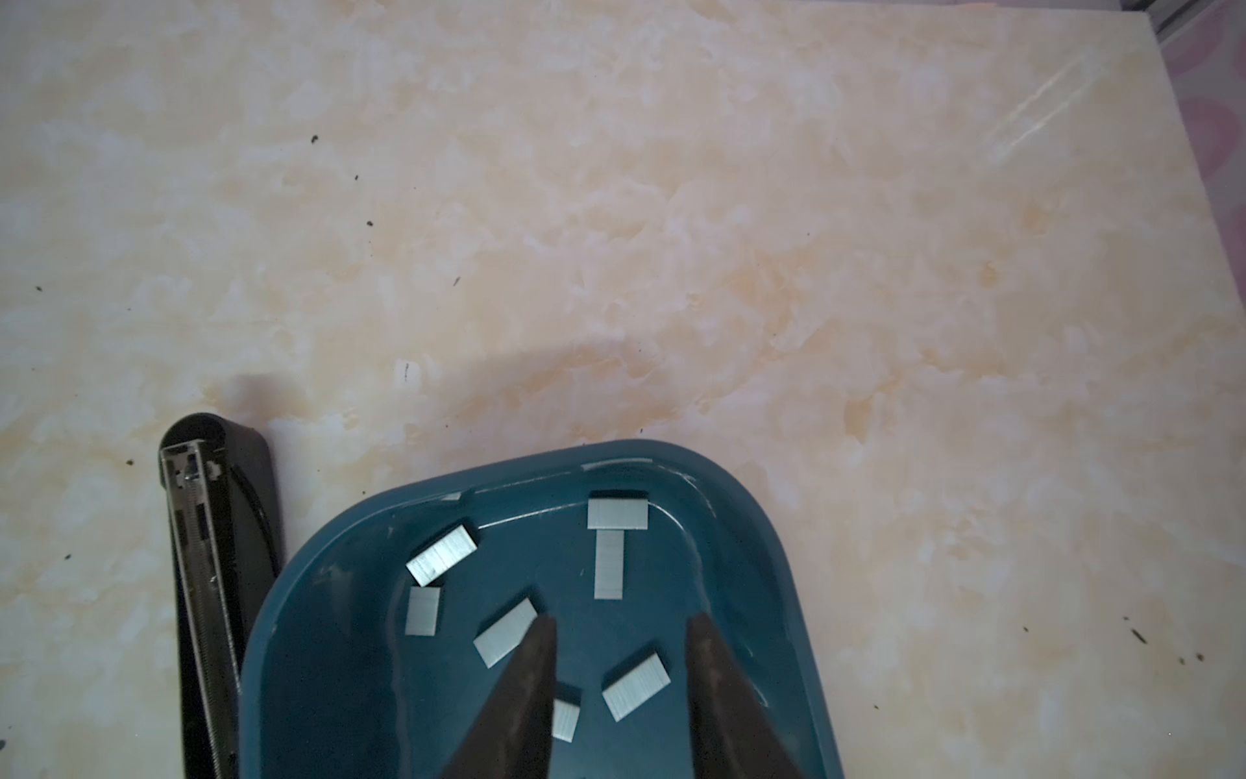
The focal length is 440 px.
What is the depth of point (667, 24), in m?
0.257
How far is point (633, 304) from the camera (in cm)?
22.2
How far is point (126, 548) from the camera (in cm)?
18.6
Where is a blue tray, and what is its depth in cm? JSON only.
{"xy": [361, 699], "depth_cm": 15.9}
